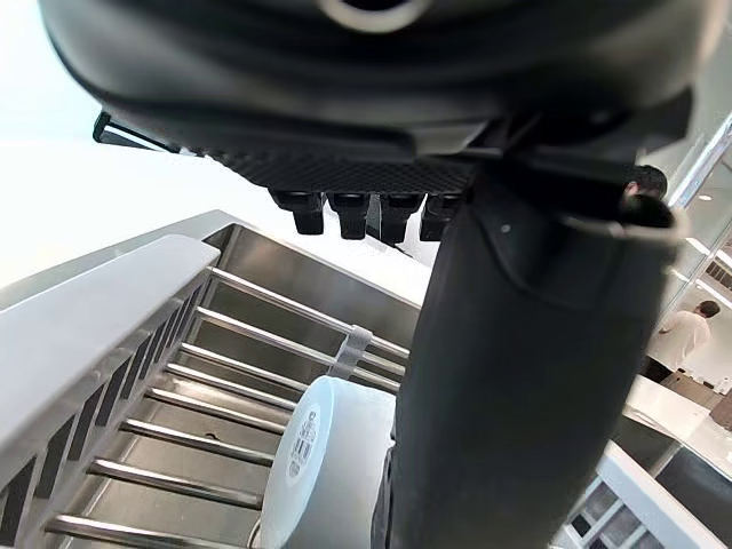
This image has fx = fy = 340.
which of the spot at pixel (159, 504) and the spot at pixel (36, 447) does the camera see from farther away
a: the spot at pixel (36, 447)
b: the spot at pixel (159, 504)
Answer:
b
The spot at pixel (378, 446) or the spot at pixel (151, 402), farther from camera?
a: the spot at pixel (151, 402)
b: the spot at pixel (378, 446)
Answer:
a
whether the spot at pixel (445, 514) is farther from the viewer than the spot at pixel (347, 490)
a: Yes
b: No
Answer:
b
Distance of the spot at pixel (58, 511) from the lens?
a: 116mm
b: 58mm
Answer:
a
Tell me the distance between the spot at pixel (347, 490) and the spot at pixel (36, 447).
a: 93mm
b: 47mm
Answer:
a
